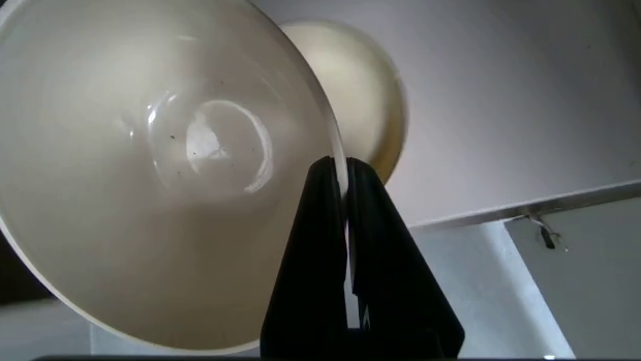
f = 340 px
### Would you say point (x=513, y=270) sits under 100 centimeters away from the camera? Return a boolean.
True

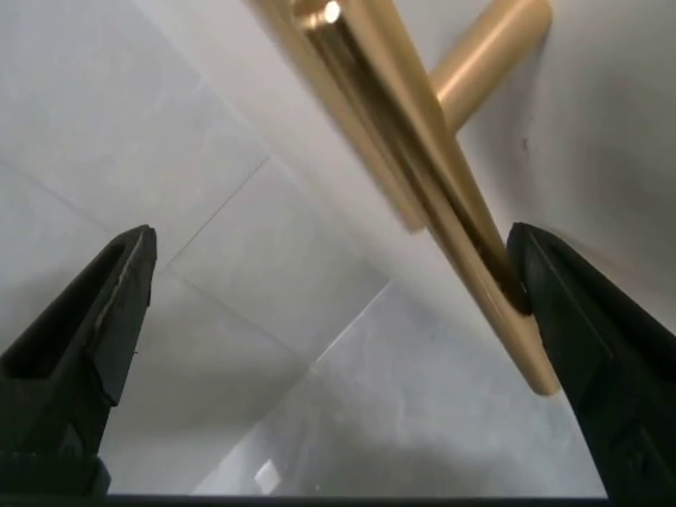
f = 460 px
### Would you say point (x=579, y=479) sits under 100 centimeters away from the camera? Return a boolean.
True

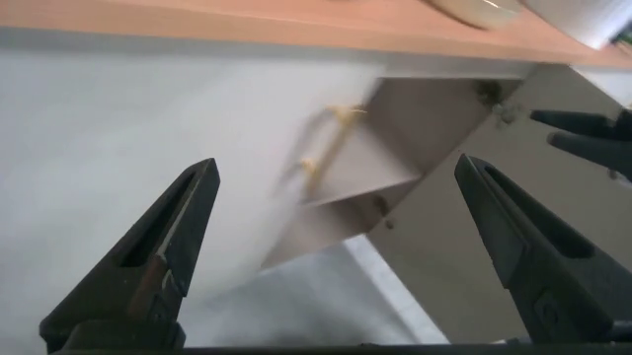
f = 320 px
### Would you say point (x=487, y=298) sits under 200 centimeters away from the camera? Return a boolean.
True

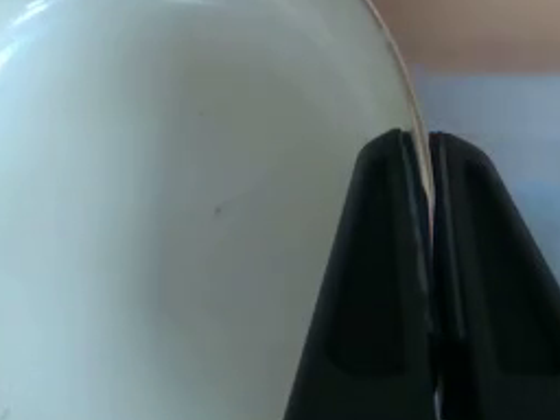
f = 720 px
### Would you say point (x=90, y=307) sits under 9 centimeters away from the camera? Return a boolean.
False

